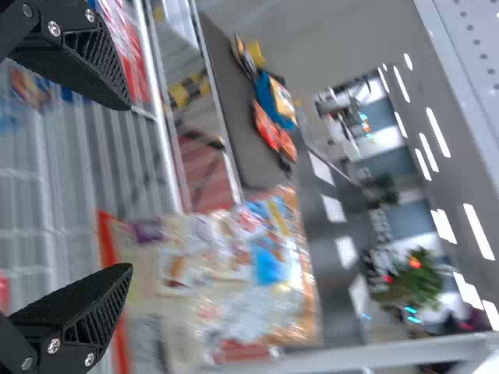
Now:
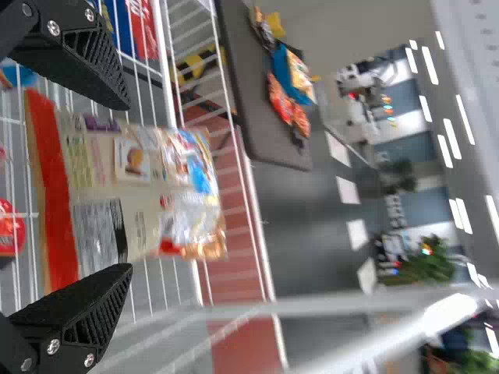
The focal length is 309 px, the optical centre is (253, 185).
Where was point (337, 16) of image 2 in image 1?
[315, 44]
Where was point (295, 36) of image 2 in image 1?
[276, 63]
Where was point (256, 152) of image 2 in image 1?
[247, 181]
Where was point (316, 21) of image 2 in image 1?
[296, 49]
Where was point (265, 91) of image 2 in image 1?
[251, 119]
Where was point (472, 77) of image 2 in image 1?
[477, 117]
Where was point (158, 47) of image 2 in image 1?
[150, 90]
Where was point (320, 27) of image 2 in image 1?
[299, 55]
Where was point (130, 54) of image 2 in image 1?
hidden
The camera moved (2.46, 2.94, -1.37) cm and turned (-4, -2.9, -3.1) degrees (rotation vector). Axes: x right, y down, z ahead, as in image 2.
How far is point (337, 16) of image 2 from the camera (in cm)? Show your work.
In image 1: (315, 44)
Lens distortion: small
With the camera's turn undone = (315, 44) rotated by (4, 2.9, 3.1) degrees = (343, 19)
Disparity in x = 343 - 337 = 6 px, too small to triangulate
Depth by eye ~ 166.9 cm
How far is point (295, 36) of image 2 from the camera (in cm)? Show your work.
In image 1: (276, 63)
Lens distortion: small
With the camera's turn undone = (276, 63) rotated by (4, 2.9, 3.1) degrees = (300, 38)
Disparity in x = 300 - 295 = 5 px, too small to triangulate
Depth by eye ~ 177.9 cm
